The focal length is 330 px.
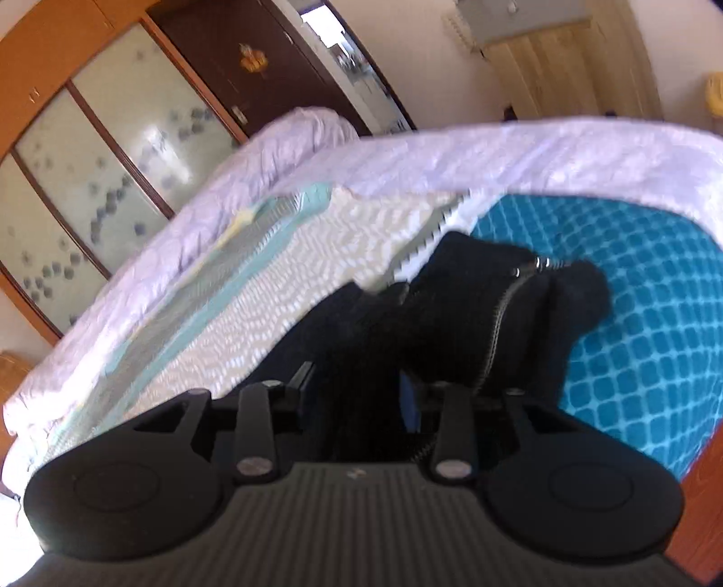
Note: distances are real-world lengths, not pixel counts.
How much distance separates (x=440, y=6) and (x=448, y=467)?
1624 millimetres

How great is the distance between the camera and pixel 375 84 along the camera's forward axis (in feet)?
8.66

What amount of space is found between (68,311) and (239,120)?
1.86 metres

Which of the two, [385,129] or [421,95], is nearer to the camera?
[421,95]

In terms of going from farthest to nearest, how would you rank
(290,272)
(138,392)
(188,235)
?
(188,235)
(138,392)
(290,272)

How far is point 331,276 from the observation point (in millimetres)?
296

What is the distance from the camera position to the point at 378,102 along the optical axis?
2.61 meters

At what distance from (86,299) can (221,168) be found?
169.6 centimetres

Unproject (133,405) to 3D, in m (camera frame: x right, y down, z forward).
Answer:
(-0.328, 0.171, 0.409)

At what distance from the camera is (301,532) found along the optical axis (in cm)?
4.1

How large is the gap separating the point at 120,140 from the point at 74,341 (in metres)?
1.38

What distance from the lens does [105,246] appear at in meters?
1.85

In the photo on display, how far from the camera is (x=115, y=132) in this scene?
164.8cm

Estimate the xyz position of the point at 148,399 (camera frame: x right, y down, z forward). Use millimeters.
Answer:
(-278, 146, 384)

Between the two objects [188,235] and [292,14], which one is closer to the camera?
[188,235]

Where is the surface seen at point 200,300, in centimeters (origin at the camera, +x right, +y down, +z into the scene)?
(-26.0, 1.5, 53.9)

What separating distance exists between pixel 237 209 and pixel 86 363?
747 mm

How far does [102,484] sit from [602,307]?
0.18 meters

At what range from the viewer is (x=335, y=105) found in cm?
240.8

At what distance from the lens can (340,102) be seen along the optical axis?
7.955ft

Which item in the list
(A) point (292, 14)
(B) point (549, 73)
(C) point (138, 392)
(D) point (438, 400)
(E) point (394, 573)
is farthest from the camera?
(A) point (292, 14)

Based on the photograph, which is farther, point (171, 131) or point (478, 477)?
point (171, 131)

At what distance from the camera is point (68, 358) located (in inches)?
39.85
